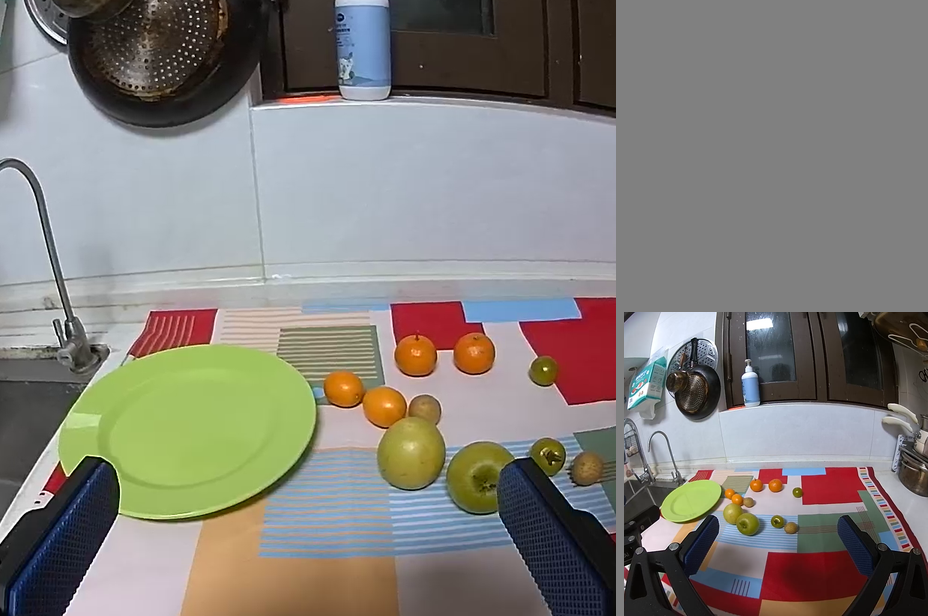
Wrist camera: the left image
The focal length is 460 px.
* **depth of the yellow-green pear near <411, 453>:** 29.1 cm
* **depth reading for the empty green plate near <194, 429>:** 37.2 cm
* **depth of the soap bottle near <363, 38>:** 43.5 cm
